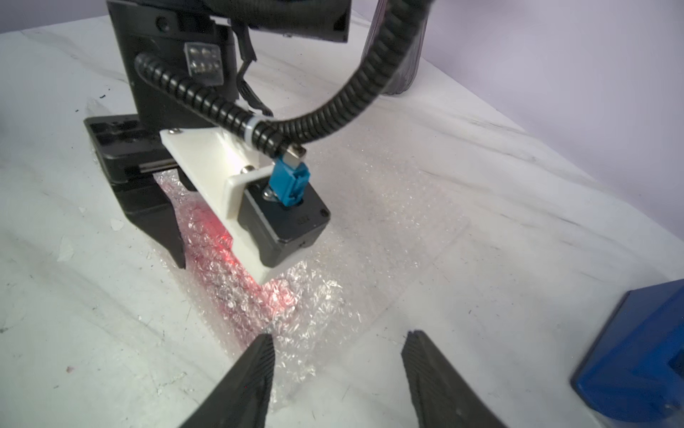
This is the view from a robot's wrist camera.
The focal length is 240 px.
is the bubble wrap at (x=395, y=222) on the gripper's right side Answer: Yes.
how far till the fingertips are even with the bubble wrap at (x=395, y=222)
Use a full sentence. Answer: Measured along the approach axis, the fingertips are short of the bubble wrap at (x=395, y=222) by 20.3 centimetres.
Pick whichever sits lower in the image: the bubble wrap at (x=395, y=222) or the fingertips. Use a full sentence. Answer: In the image, the fingertips appear lower than the bubble wrap at (x=395, y=222).
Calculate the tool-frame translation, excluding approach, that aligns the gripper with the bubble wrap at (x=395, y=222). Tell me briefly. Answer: You'd move 7.0 centimetres to the right and 6.0 centimetres down.
